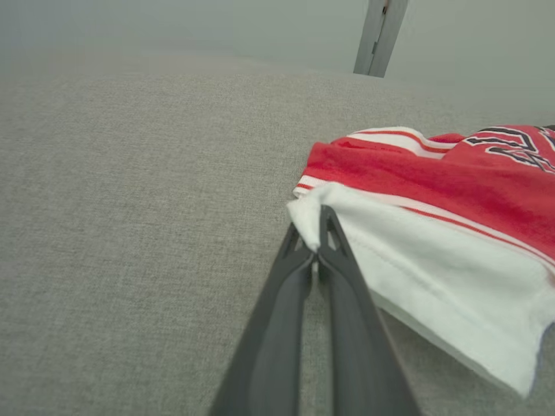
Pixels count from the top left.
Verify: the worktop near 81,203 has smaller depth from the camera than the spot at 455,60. Yes.
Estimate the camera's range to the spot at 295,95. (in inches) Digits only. 11.1
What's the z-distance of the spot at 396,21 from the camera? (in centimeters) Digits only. 55.5
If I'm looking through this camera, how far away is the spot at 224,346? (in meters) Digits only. 0.133
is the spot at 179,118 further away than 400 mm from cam No.
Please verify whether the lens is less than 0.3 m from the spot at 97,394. Yes.
